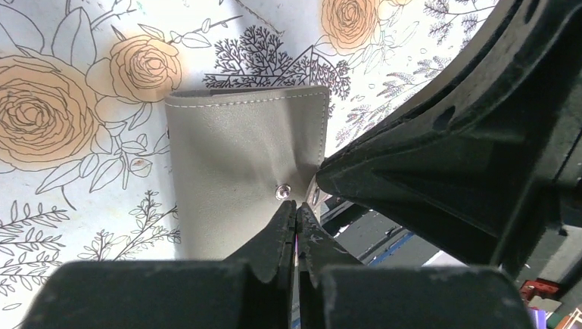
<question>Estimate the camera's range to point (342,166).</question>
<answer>The depth is 13.5 cm.</answer>
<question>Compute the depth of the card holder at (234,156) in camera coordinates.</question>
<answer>Looks like 14.4 cm.</answer>
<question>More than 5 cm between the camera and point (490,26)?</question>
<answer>Yes.</answer>
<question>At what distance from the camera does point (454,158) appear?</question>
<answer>10.5 cm.</answer>
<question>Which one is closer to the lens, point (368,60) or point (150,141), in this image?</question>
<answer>Going with point (150,141).</answer>
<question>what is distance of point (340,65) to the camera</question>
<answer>Maybe 17.9 cm.</answer>
